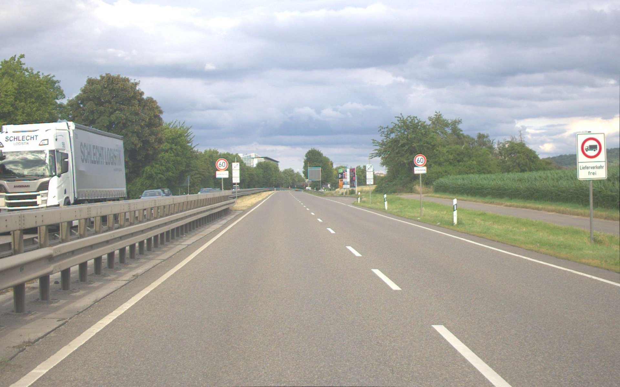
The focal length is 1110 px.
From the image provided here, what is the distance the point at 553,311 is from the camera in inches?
523

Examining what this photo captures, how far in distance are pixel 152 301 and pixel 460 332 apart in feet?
14.5

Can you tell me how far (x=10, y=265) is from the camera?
10412 millimetres

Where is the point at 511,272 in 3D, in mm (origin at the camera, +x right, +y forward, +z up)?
(3551, 19264, -1431)

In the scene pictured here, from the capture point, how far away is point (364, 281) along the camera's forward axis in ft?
56.1

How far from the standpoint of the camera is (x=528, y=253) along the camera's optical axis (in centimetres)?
2419

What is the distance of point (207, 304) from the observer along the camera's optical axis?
538 inches

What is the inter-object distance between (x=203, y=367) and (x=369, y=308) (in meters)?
4.73

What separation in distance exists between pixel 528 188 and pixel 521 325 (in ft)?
196

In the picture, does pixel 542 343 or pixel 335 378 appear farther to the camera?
pixel 542 343

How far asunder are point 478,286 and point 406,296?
2117 mm

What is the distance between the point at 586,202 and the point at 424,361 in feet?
154

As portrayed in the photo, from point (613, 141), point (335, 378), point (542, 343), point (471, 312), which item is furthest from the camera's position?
point (613, 141)

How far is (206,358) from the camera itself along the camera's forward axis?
9557 millimetres

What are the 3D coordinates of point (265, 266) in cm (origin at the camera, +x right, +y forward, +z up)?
(-76, 1997, -138)

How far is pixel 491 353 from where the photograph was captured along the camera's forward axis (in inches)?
389

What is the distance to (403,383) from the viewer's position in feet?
27.5

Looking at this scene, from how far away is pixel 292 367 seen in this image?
8.99 m

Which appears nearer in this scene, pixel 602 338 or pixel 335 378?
pixel 335 378

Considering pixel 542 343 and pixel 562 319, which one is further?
pixel 562 319

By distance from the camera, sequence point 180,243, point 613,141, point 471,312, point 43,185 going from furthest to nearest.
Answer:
point 43,185
point 613,141
point 180,243
point 471,312

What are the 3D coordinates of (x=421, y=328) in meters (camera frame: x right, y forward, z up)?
(1.19, 11.61, -1.45)

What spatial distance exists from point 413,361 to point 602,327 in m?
3.40
